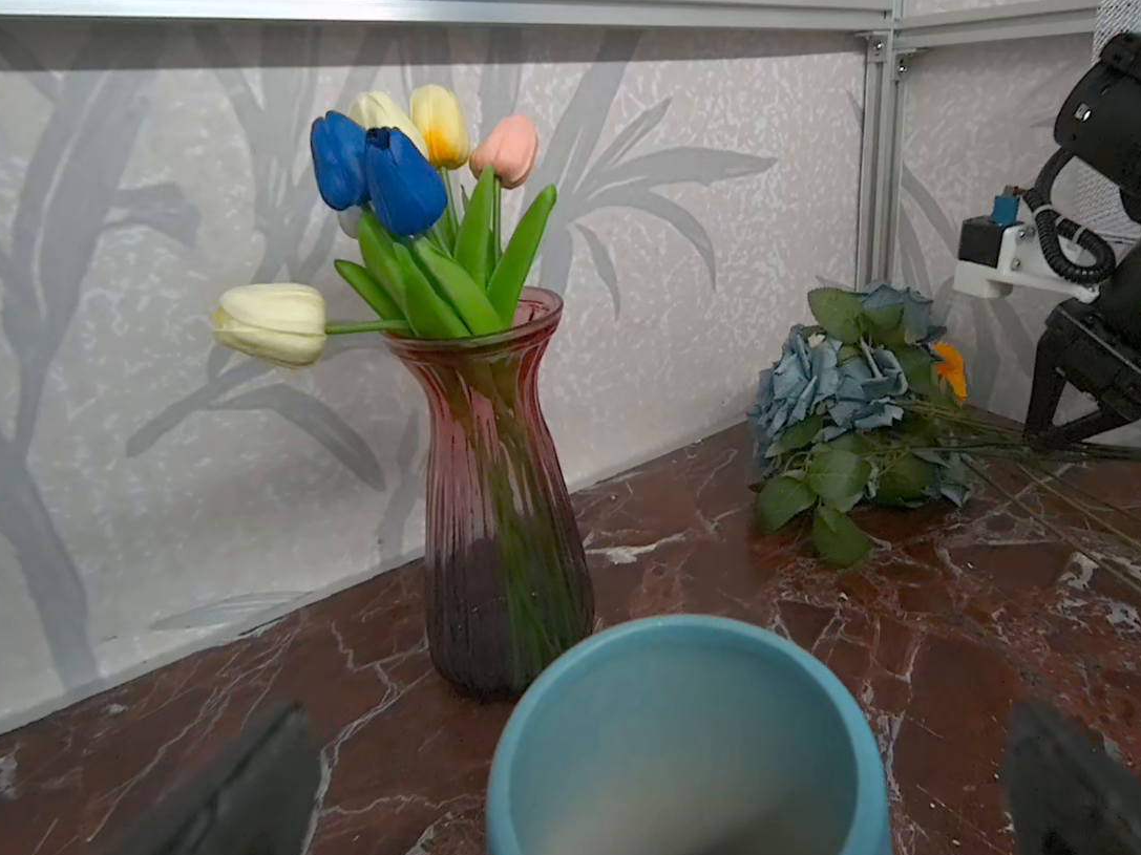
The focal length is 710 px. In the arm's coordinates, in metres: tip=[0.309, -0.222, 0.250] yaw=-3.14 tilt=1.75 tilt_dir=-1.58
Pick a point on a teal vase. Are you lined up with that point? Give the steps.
Teal vase: pixel (688, 804)
Going straight down, the gripper lands: below the picture
Offset right in the picture: about 0.004 m
Offset up in the picture: about 0.052 m
Picture right, in the arm's axes = (cos(yaw), sin(yaw)) = (cos(-3.14), sin(-3.14)) = (-1.000, -0.002)
Picture up, in the arm's axes = (-sin(yaw), cos(yaw)) = (0.002, -1.000)
Move = offset right * picture right + offset up * picture up = 0.004 * (-1.000, -0.002) + 0.052 * (0.002, -1.000) = (-0.004, -0.052) m
Goal = tip + move = (0.309, -0.222) + (-0.004, -0.052) = (0.305, -0.274) m
Distance to move = sqrt((-0.004)^2 + (-0.052)^2) = 0.052 m
Lined up (within 0.02 m)? 0.052 >= 0.02, so no
